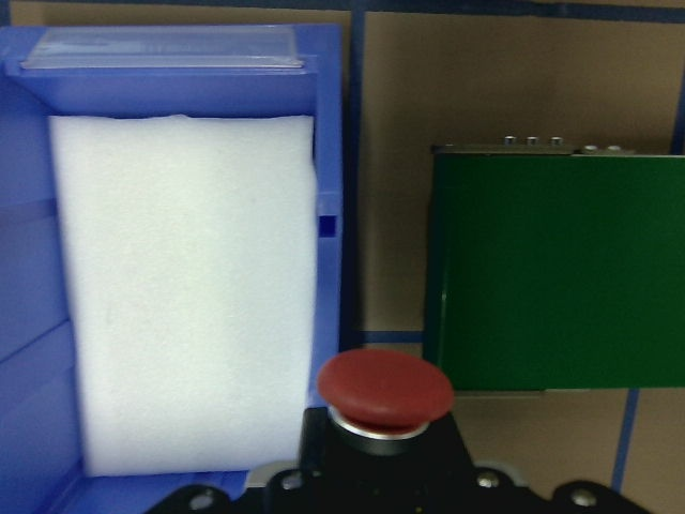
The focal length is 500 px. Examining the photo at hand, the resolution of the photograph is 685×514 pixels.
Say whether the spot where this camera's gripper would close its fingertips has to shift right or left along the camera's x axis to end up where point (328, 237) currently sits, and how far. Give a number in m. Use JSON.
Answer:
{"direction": "left", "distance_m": 0.021}

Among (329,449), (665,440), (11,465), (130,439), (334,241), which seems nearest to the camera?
(329,449)

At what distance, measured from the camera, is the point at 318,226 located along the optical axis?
0.244 metres

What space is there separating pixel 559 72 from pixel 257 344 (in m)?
0.287

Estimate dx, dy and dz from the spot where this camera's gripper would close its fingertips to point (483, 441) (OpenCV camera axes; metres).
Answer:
(0.101, 0.096, 0.252)

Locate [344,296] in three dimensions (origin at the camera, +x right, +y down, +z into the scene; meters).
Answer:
(-0.002, 0.030, 0.371)

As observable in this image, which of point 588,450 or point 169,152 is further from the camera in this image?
point 588,450

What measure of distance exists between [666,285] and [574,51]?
6.75 inches

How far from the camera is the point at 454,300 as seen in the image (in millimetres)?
318

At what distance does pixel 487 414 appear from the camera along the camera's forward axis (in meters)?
0.406

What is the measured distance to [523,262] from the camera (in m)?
0.313

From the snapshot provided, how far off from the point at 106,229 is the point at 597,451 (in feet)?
1.396

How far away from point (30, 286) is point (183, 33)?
179 millimetres

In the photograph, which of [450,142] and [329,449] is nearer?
[329,449]

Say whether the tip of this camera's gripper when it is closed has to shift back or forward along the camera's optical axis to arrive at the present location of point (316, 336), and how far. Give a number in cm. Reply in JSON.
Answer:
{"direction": "forward", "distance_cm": 8.8}

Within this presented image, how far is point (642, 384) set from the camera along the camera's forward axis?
0.333m

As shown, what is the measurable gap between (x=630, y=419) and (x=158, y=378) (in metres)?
0.380

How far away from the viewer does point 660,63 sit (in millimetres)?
351

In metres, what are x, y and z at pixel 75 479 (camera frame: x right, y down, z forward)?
(-0.194, 0.159, 0.351)

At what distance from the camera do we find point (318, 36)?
0.898 feet

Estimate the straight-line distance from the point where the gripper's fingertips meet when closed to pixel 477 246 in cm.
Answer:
17.8

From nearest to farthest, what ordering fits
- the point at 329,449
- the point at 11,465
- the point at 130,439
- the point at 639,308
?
the point at 329,449
the point at 11,465
the point at 639,308
the point at 130,439

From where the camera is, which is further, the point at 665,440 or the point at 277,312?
the point at 665,440

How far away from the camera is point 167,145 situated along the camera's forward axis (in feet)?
1.039

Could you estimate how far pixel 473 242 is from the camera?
310 mm

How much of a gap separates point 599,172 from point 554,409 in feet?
0.681

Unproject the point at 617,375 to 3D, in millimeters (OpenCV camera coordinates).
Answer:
(181, 80, 331)
